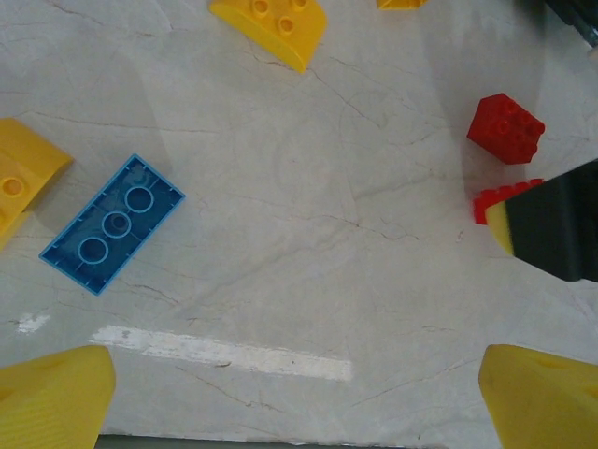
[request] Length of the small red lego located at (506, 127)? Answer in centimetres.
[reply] 5.2
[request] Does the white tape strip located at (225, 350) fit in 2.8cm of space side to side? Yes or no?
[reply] Yes.
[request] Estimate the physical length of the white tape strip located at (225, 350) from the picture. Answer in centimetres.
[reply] 16.4
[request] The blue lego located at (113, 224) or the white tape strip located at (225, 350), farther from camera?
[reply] white tape strip
